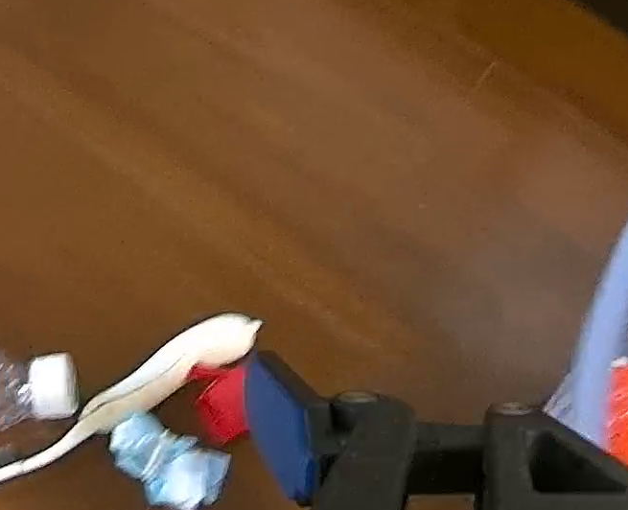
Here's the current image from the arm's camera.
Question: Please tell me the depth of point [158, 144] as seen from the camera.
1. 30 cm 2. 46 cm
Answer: 2

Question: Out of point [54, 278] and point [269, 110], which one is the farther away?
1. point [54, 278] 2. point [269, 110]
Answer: 2

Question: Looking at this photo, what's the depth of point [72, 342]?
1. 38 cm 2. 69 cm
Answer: 1

